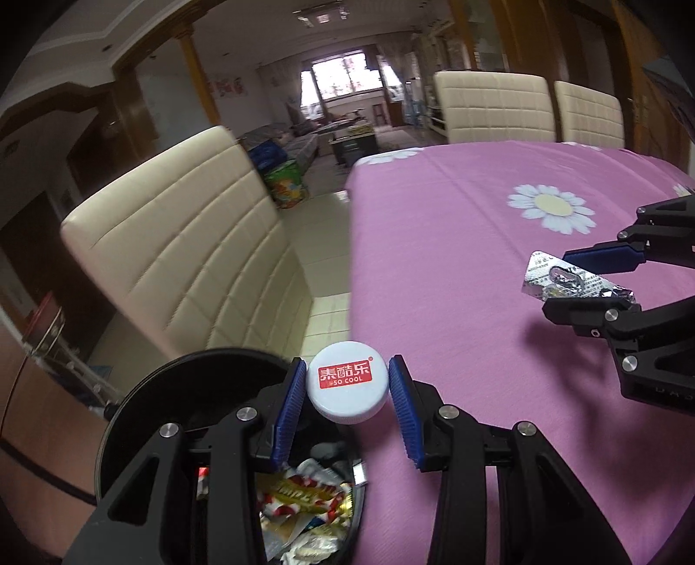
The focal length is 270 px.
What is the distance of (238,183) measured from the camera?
0.45 meters

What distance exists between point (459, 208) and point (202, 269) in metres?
0.36

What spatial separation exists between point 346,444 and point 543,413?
12.2 cm

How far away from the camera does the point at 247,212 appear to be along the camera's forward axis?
18.31 inches

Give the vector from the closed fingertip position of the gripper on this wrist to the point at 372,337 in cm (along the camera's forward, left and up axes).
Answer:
(7.0, -1.9, 0.3)

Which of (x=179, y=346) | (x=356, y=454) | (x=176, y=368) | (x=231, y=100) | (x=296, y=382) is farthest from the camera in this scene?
(x=231, y=100)

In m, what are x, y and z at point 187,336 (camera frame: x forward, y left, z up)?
(0.288, 0.200, -0.051)

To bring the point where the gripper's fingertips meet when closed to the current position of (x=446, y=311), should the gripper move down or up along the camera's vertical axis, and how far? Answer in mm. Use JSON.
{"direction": "up", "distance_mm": 22}

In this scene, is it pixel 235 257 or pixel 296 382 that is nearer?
pixel 296 382

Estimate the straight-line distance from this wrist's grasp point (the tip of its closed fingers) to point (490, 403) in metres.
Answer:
0.09

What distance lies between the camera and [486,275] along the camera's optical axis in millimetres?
212

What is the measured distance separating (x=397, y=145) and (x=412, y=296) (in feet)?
12.94

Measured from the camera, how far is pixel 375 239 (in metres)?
0.30

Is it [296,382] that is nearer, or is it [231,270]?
[296,382]

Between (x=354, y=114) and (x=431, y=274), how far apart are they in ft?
18.51

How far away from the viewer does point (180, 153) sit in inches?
12.96

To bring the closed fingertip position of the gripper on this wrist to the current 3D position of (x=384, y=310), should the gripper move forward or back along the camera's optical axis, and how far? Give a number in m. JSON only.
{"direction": "forward", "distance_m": 0.086}

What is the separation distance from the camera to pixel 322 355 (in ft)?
0.42

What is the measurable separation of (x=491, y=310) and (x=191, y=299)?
342 mm

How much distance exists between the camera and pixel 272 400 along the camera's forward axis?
0.09 meters

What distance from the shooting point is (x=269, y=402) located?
84 millimetres

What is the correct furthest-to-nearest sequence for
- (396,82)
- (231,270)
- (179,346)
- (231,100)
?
(396,82) → (231,100) → (231,270) → (179,346)

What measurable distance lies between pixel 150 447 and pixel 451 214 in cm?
33.7

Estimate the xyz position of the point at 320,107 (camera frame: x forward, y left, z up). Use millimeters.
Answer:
(4660, 584, 4022)

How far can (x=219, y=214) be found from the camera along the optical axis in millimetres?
395

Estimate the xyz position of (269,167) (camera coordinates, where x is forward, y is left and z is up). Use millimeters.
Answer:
(2414, 789, 1304)

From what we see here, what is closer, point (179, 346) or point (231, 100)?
point (179, 346)
